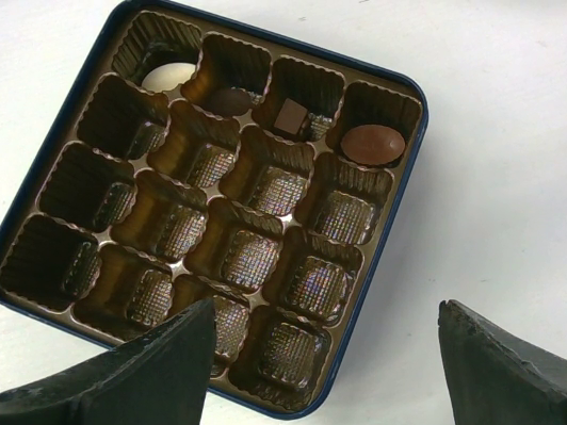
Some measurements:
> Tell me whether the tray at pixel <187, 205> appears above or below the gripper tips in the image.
Above.
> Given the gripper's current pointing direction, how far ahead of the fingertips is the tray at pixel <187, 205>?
11.9 centimeters.
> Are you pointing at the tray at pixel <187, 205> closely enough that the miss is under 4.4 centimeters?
Nope.
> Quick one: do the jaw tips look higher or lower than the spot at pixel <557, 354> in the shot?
Higher.
